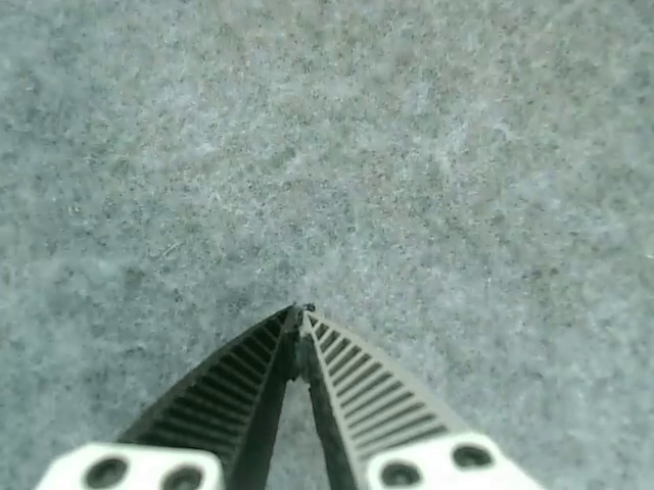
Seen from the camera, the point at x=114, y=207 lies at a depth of 14.7 centimeters.
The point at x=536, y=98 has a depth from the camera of 13.7 centimeters.
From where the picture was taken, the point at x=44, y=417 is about 14.3 centimeters away.
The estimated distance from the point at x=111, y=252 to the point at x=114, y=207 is 1.4 centimeters.
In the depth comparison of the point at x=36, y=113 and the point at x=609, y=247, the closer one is the point at x=609, y=247.
